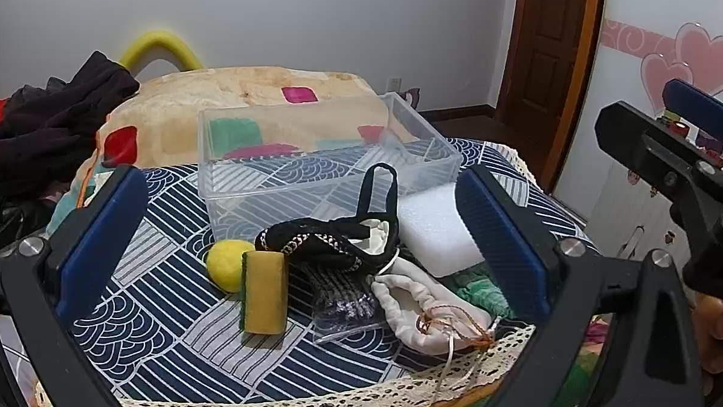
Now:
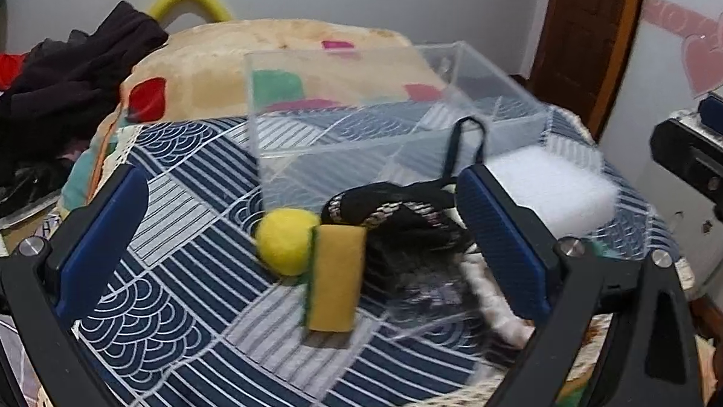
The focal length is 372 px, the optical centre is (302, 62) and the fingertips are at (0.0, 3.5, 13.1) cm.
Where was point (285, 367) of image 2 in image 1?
[230, 363]
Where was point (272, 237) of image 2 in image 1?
[219, 262]
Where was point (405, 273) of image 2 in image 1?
[325, 290]
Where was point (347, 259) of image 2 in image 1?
[270, 278]
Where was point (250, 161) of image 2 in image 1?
[206, 201]
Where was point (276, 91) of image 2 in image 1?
[237, 138]
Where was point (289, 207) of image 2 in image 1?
[234, 238]
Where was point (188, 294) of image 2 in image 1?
[155, 307]
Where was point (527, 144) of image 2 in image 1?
[446, 182]
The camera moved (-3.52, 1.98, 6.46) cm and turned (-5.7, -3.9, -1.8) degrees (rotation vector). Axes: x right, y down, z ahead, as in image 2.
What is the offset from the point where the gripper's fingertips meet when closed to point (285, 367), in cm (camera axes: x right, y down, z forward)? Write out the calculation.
Match in image 1: (230, 363)
Lens distortion: too large to triangulate
Depth ≈ 15.9 cm
Right of the camera ≈ -1.0 cm
Down from the camera ≈ 17.4 cm
From the fingertips = (right, down, depth) - fingertips = (-1.0, 17.4, 15.9) - (0.0, 3.5, 13.1) = (-1.0, 13.9, 2.8) cm
Between the fingers? no
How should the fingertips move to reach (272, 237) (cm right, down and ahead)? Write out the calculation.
Match in image 1: (219, 262)
Lens distortion: too large to triangulate
Depth ≈ 22.3 cm
Right of the camera ≈ -2.0 cm
Down from the camera ≈ 11.4 cm
From the fingertips = (right, down, depth) - fingertips = (-2.0, 11.4, 22.3) - (0.0, 3.5, 13.1) = (-2.0, 7.9, 9.2) cm
Between the fingers? no
